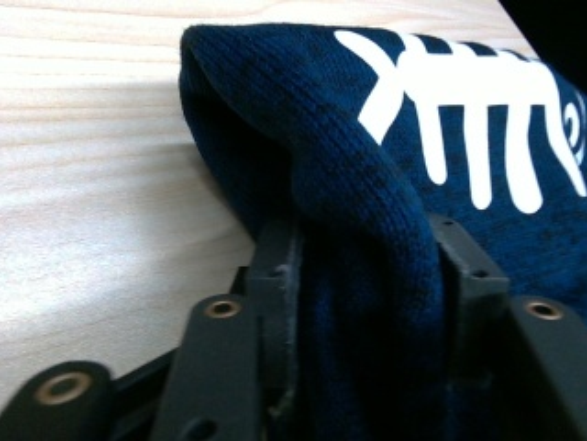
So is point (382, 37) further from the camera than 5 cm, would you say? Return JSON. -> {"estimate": true}
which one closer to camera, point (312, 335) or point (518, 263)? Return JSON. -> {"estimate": "point (312, 335)"}
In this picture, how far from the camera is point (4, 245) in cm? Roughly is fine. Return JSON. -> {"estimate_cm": 9}
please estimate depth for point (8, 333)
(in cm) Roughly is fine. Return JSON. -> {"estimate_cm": 8}
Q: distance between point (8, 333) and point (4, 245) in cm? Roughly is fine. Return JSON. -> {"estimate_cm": 2}
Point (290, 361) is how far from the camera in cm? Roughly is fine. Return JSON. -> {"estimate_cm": 7}
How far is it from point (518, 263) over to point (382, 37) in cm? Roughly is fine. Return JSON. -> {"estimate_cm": 7}
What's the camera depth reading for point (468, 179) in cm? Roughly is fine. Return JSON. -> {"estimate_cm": 10}
